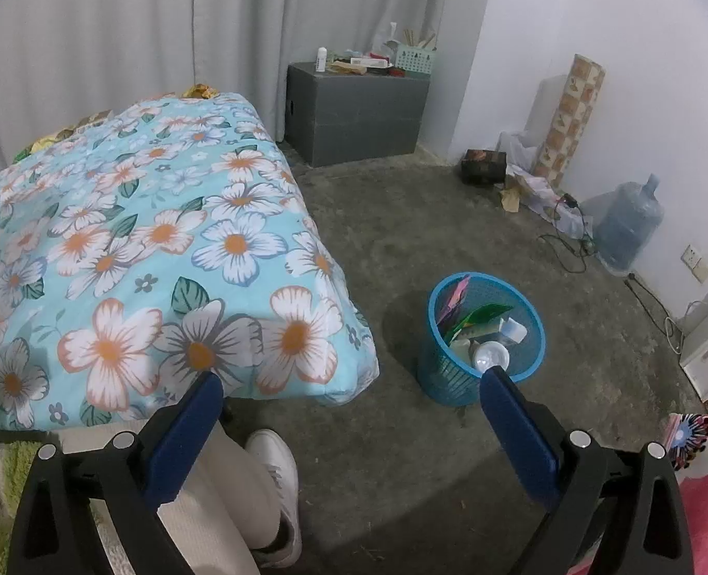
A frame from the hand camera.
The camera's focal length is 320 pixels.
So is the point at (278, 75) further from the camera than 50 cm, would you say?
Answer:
Yep
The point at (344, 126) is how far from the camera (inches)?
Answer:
It's about 46.8 in away.
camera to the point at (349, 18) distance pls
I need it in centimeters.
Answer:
I'd say 108.3 cm.
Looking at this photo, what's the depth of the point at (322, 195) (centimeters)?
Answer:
It's about 113.6 cm away.
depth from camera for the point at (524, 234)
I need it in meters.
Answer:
1.149 m.
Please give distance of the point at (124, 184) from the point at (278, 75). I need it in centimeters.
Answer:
My estimate is 115.6 cm.
